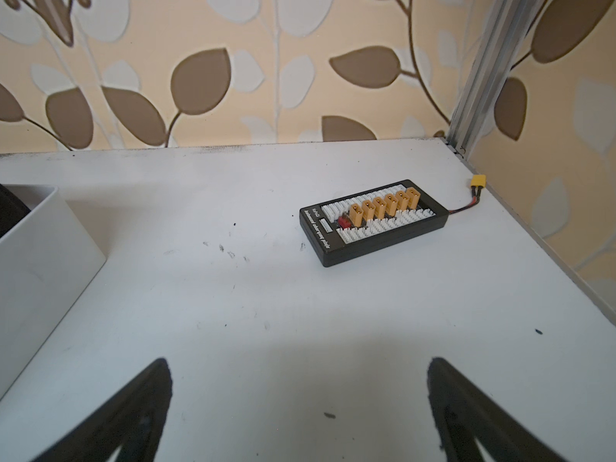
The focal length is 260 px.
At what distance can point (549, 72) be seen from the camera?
0.323 metres

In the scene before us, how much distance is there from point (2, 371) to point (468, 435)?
0.261m

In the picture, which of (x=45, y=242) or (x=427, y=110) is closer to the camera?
(x=45, y=242)

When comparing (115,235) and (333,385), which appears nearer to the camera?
(333,385)

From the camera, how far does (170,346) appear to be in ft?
0.642

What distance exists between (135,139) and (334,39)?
0.358 meters

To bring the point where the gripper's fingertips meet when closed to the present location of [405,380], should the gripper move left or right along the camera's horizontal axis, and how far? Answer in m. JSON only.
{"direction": "right", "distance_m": 0.072}

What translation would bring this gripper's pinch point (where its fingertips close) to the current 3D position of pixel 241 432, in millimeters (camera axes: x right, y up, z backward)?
(-37, -68, -65)

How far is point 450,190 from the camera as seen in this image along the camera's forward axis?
34.5 cm

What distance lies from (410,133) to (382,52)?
0.464ft

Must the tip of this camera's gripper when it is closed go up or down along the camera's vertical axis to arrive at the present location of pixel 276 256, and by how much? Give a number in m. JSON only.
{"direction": "up", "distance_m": 0.025}

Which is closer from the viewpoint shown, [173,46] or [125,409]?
[125,409]

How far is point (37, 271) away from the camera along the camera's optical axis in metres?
0.175

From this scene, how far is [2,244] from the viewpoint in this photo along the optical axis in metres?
0.151

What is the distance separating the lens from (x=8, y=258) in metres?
0.155

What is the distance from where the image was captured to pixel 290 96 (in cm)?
42.5

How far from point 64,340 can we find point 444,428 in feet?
0.863

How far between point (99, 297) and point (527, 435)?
0.286 meters

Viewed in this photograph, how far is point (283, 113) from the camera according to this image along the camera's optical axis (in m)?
0.441

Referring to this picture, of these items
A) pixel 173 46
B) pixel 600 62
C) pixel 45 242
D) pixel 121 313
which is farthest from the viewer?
pixel 173 46

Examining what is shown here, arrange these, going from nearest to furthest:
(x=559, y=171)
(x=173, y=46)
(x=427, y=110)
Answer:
(x=559, y=171), (x=173, y=46), (x=427, y=110)

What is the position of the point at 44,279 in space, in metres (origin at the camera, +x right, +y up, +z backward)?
(-0.196, -0.034, -0.182)

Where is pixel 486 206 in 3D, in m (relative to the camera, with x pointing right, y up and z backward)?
(0.214, 0.028, -0.325)

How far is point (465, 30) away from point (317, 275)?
1.332 feet

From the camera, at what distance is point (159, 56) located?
0.362m

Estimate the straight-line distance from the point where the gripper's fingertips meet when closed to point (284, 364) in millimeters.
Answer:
104

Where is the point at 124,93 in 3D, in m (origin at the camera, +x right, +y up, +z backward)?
(-0.287, 0.200, -0.386)
